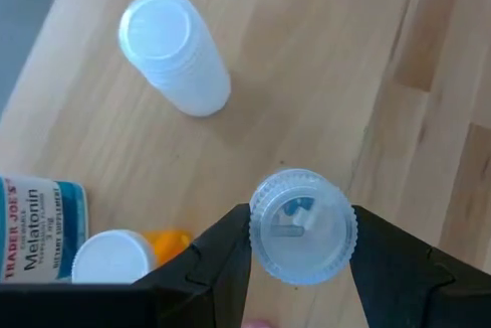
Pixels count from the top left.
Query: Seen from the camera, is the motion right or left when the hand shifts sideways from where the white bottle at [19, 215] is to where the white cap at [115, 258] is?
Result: right
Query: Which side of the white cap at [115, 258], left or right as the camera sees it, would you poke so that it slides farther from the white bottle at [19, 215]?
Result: left
